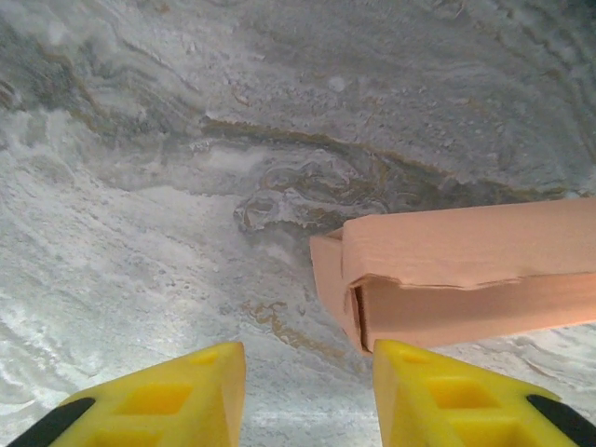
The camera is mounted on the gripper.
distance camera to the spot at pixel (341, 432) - 23.0 centimetres.
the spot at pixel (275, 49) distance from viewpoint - 23.4 centimetres.
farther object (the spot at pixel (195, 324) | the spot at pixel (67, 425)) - The spot at pixel (195, 324).
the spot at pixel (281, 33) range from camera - 23.5 centimetres.
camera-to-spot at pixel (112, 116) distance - 22.5 centimetres.
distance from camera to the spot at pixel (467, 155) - 24.1 centimetres.
